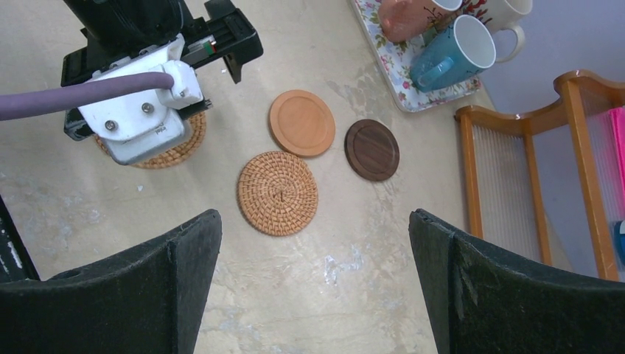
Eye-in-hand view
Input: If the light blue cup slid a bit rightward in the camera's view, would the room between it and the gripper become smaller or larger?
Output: Larger.
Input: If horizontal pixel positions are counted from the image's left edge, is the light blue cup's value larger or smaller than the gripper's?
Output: Larger.
